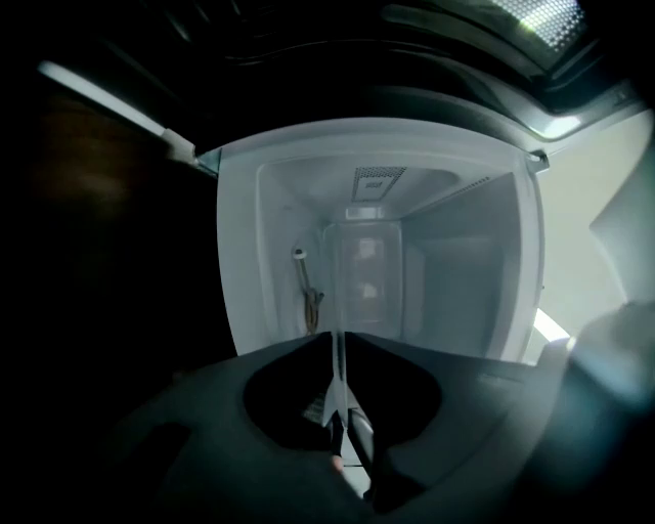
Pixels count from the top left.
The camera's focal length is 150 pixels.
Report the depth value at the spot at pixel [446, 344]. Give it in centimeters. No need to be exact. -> 19 cm
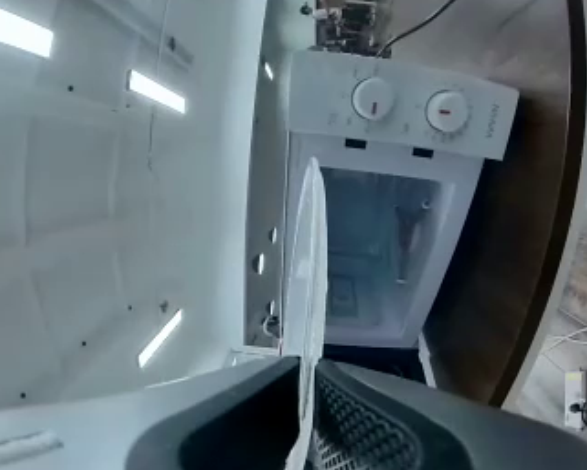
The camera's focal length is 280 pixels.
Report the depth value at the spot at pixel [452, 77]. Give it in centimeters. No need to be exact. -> 22 cm
